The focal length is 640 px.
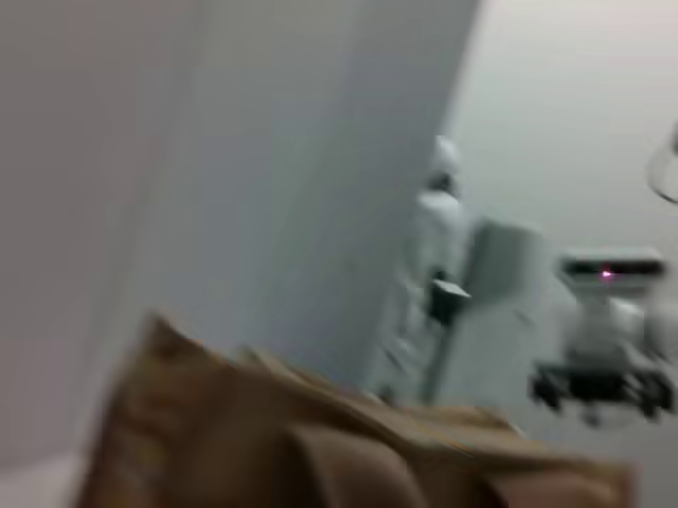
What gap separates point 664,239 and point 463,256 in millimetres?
955

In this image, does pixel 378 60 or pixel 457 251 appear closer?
pixel 378 60

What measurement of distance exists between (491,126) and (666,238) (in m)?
1.041

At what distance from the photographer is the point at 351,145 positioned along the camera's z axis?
1.106 m

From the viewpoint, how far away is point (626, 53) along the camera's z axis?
317.7cm

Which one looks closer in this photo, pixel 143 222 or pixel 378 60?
pixel 143 222

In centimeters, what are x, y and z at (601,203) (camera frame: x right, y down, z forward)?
(126.6, -25.2, 305.8)

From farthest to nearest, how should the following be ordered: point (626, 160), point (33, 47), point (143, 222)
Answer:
point (626, 160)
point (143, 222)
point (33, 47)

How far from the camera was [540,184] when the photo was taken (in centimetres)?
322.4

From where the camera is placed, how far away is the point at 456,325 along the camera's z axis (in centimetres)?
233.0

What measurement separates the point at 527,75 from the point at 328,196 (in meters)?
2.673

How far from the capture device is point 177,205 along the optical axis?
0.770 m

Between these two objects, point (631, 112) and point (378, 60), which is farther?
point (631, 112)

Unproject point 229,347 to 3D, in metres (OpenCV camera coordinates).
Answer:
(-0.152, 0.135, 0.958)

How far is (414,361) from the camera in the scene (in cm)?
243.5

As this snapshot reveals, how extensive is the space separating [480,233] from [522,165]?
1.084m

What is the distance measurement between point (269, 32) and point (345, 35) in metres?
0.197

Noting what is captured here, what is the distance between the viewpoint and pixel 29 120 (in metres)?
0.555

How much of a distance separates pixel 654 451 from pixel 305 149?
6.839ft

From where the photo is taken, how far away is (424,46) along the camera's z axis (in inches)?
48.18

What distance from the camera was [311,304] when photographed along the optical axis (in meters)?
1.141

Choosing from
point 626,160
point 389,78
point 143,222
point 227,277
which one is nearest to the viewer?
point 143,222

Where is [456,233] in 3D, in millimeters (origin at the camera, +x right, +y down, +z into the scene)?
(484, -93, 2516)
